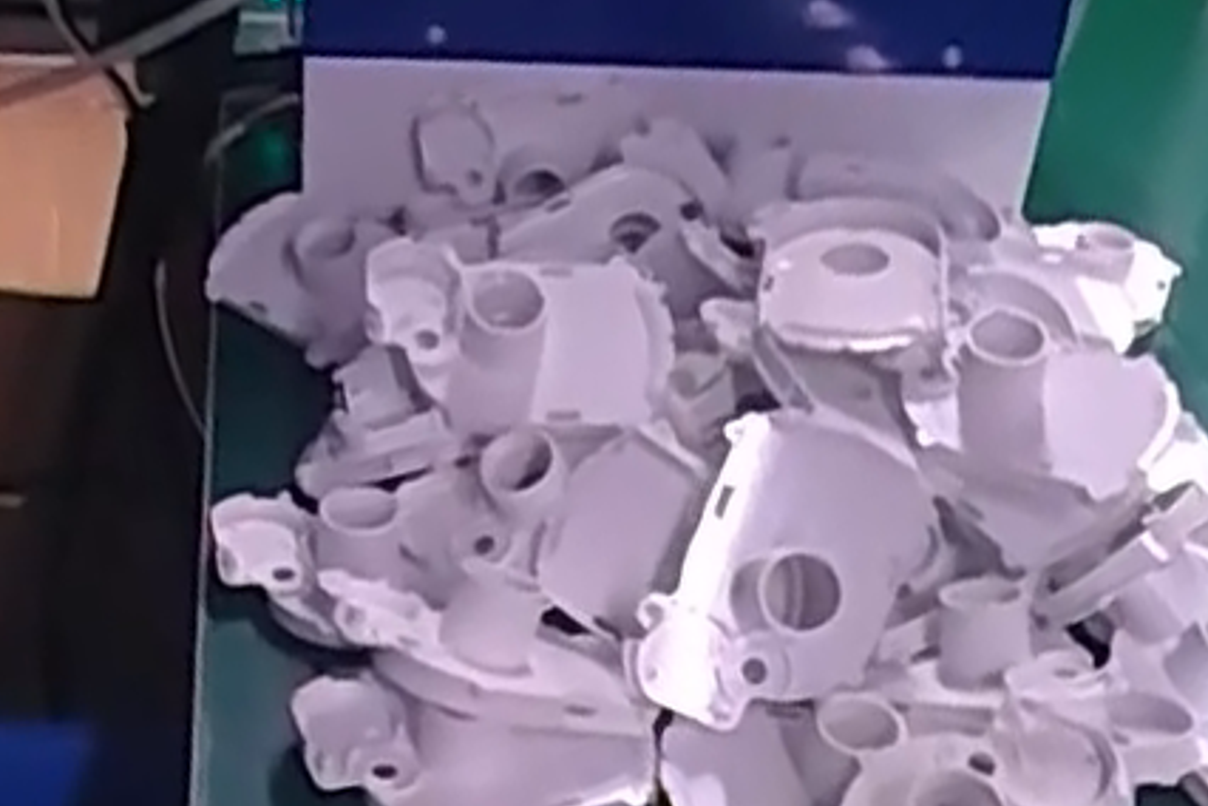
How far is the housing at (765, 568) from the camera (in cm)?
57.1
